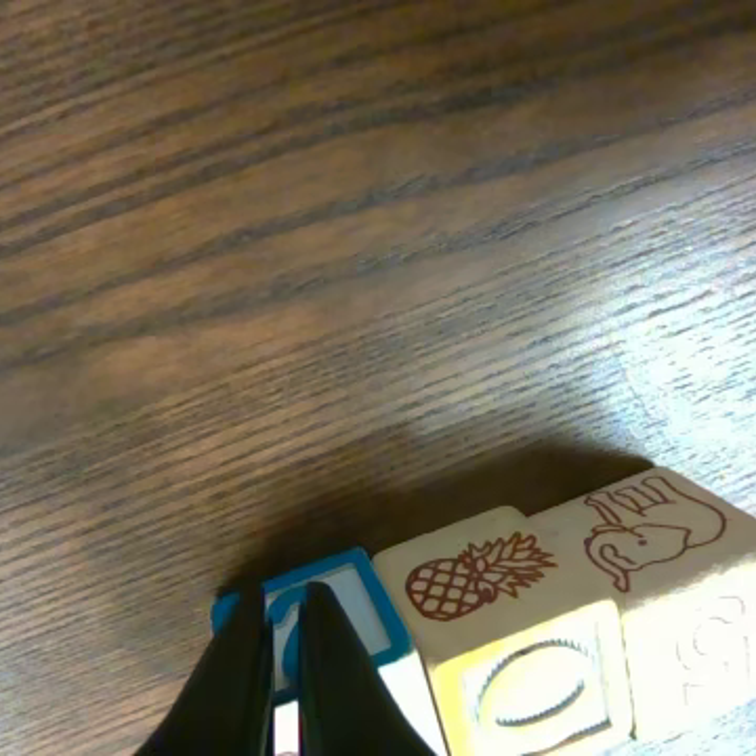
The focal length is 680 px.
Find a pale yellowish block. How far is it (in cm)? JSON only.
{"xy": [511, 618], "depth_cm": 10.4}
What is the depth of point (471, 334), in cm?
11.8
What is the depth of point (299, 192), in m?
0.106
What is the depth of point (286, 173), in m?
0.104
